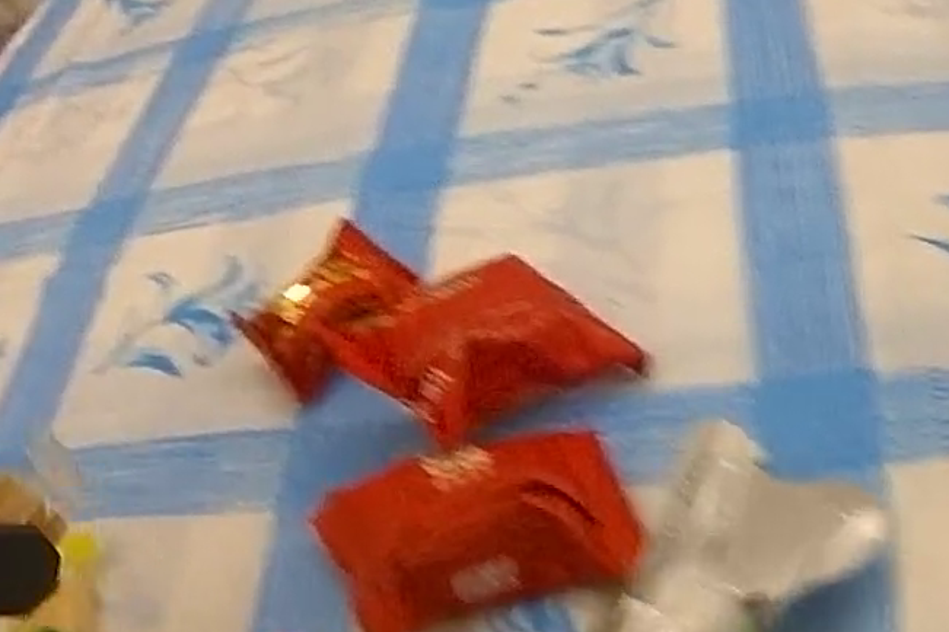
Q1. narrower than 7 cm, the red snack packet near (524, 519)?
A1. yes

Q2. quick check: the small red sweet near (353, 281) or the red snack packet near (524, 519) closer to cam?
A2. the red snack packet

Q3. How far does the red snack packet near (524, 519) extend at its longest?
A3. roughly 6.4 cm

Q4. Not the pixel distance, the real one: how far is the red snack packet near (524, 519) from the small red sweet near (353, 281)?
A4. roughly 9.8 cm

